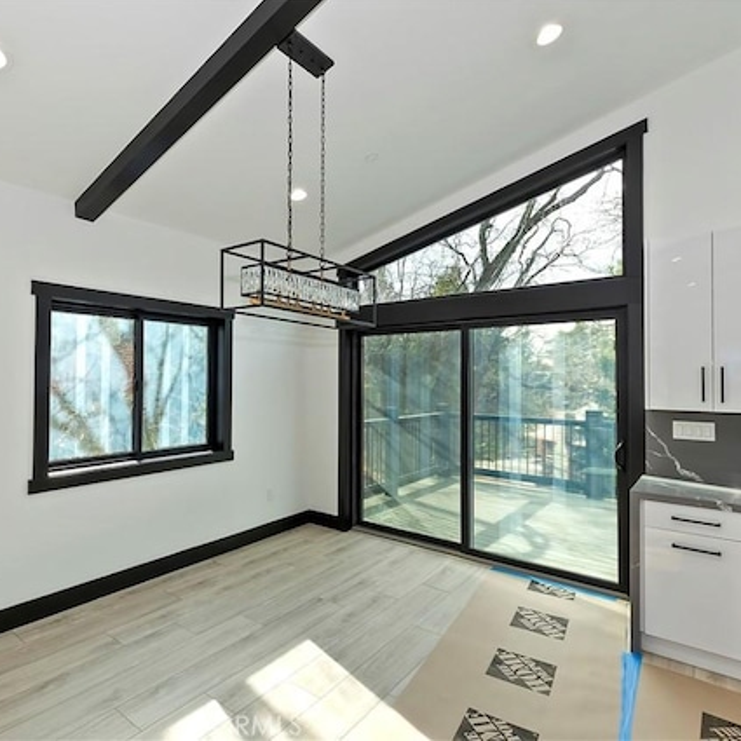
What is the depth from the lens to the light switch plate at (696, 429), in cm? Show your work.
Edge pixels: (672, 429), (715, 432)
True size across the view ~ 28.3 cm
Size in pixels = sqrt((715 - 672)**2 + (432 - 429)**2) = 43 px
Focal length ~ 490 px
Distance from the camera = focal length * true size / size in pixels = 490 * 28.3 / 43 = 322.5 cm
